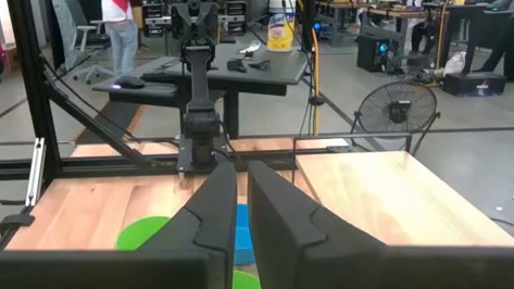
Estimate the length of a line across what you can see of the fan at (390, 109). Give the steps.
Real span ≈ 52.4 cm
Endpoints: (364, 100), (432, 124)
Span in the image = √((432 − 364)² + (124 − 100)²) = 72 px
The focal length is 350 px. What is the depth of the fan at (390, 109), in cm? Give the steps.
Distance from the camera = focal length × real span ÷ span in the image = 350 × 52.4 ÷ 72 = 254.7 cm
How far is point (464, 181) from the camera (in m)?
2.32
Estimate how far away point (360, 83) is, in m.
4.52
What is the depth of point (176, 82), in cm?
130.2
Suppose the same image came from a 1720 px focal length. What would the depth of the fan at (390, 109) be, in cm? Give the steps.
Distance from the camera = focal length × real span ÷ span in the image = 1720 × 52.4 ÷ 72 = 1251.8 cm
